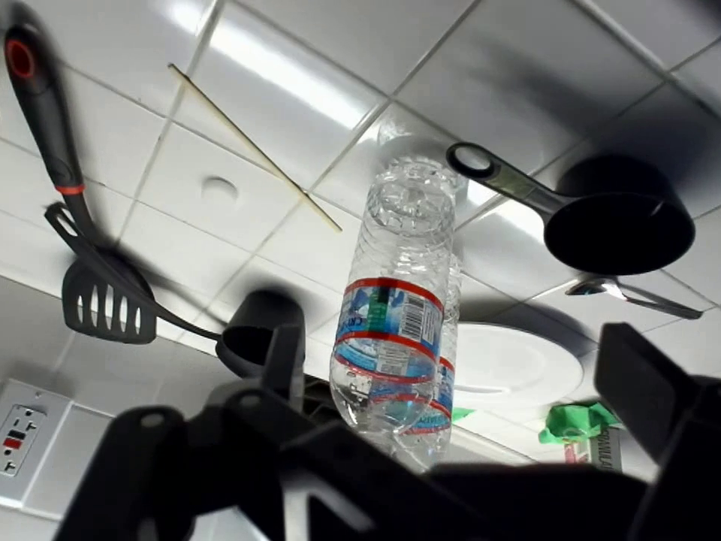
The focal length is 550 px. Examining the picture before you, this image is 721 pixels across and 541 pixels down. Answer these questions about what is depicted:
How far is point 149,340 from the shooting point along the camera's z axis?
1.961ft

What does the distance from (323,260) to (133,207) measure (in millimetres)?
171

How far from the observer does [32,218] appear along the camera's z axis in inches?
20.26

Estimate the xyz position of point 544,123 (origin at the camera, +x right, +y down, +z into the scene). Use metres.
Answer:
(0.111, -0.089, 0.338)

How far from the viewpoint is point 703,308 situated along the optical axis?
0.465 metres

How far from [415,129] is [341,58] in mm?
67

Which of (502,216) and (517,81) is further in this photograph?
(502,216)

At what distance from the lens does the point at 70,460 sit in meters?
0.600

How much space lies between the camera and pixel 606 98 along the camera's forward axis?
317 mm

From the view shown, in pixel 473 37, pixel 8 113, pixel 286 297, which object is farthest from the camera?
pixel 286 297

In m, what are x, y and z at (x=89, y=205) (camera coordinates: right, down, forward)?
(-0.239, -0.057, 0.482)

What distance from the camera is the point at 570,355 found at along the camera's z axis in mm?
520

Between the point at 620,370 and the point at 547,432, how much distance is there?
610 millimetres

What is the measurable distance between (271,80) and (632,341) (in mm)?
272

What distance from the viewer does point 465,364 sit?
0.602 metres

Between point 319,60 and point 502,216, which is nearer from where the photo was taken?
point 319,60

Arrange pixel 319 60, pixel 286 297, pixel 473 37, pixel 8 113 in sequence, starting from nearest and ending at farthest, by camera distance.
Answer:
pixel 473 37 < pixel 319 60 < pixel 8 113 < pixel 286 297

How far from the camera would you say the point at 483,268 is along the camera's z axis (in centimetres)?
46.8

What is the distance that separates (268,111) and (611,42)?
205 mm

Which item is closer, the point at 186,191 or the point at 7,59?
the point at 7,59

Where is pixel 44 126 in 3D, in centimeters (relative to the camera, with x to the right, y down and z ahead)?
(-21.6, -9.8, 37.3)

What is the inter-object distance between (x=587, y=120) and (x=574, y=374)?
0.999 feet

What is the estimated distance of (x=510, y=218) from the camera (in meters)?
0.410
